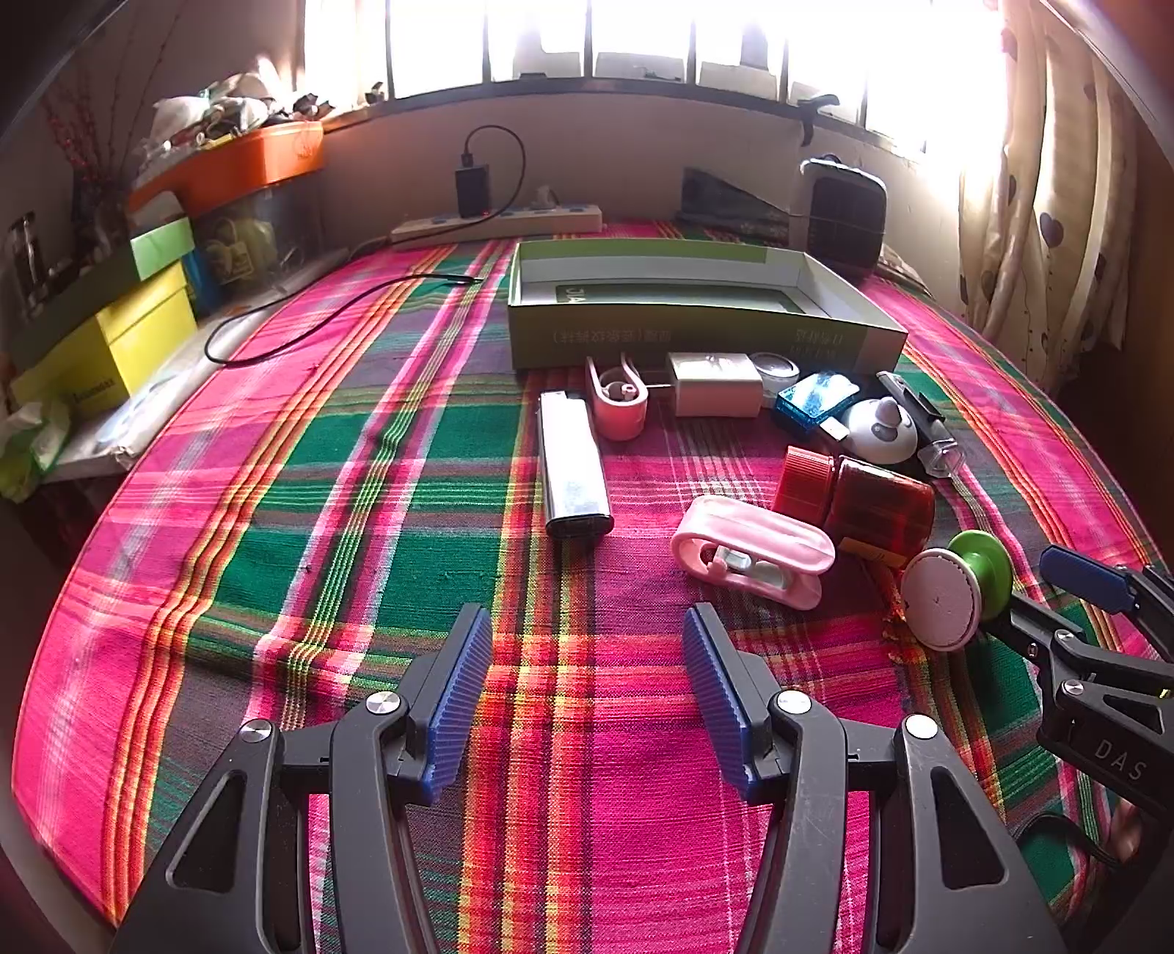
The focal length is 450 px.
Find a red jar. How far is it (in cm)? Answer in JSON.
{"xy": [855, 500], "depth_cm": 12.6}
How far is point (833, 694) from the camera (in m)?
0.11
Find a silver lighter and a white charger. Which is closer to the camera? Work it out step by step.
Silver lighter: at (573, 466), depth ~ 15.9 cm
White charger: at (715, 382), depth ~ 18.4 cm
Compare the depths: 15.9 < 18.4
Closer: silver lighter
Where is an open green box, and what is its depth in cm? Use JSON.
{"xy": [698, 323], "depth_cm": 20.8}
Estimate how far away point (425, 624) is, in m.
0.13
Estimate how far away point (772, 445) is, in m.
0.18
